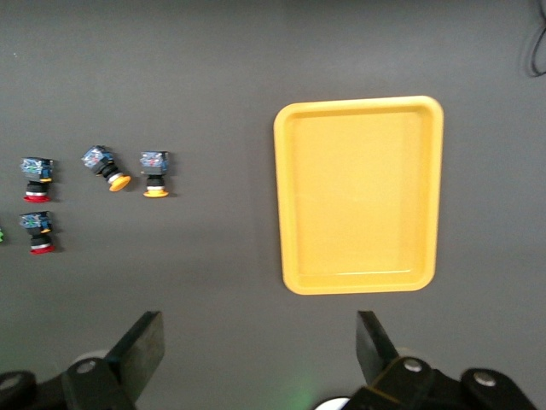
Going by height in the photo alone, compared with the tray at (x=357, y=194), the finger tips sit lower.
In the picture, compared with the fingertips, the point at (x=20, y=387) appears lower.
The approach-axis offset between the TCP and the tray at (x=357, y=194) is 0.42 metres.
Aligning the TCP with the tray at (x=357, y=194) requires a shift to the right.
